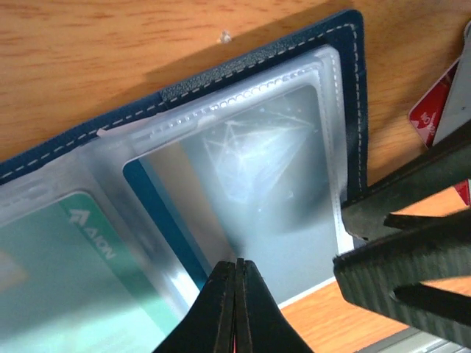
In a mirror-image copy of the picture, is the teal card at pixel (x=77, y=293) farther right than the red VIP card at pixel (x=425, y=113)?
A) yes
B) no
A
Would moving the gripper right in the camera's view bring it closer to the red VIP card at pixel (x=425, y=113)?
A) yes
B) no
A
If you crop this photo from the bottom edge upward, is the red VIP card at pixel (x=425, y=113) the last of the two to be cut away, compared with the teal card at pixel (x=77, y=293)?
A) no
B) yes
B
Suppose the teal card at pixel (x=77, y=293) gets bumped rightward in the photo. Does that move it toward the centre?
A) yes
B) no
A
